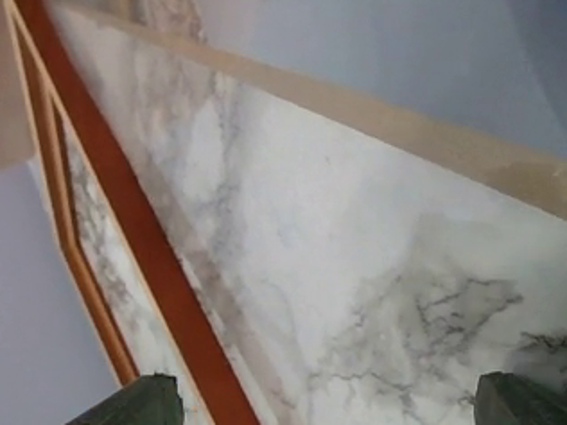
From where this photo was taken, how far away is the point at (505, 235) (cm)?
12.9
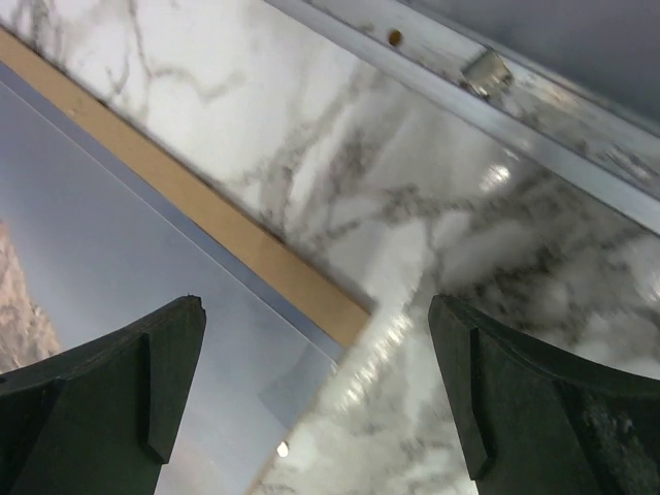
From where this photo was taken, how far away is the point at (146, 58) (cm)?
19.0
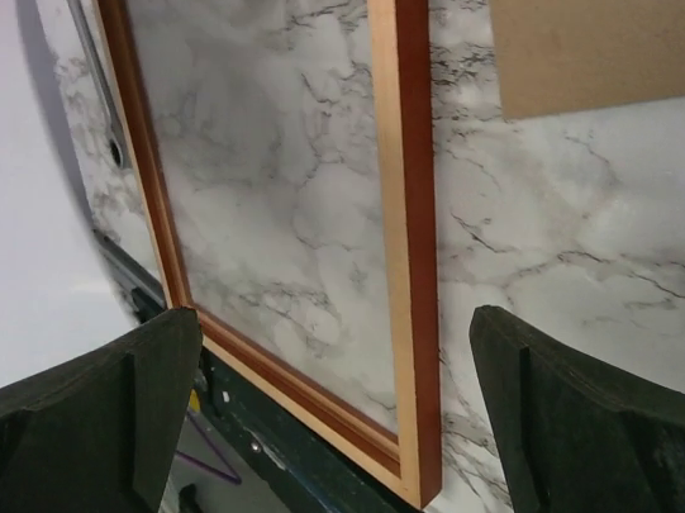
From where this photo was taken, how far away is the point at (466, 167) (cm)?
19.8
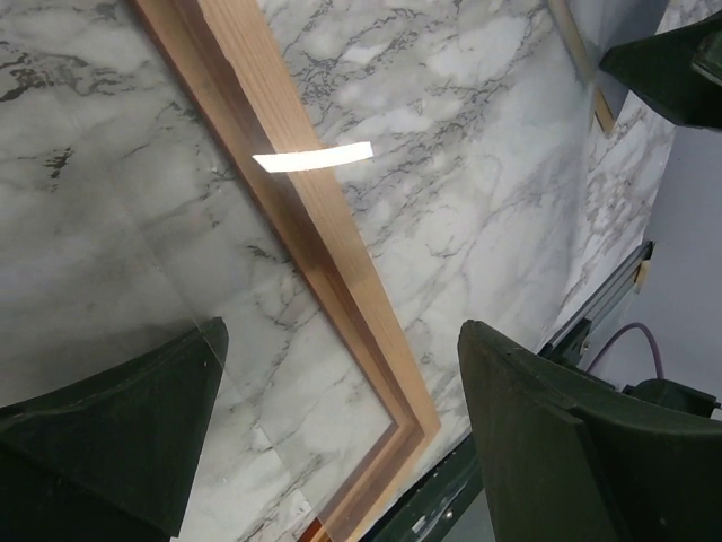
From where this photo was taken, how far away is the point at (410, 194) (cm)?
20.2
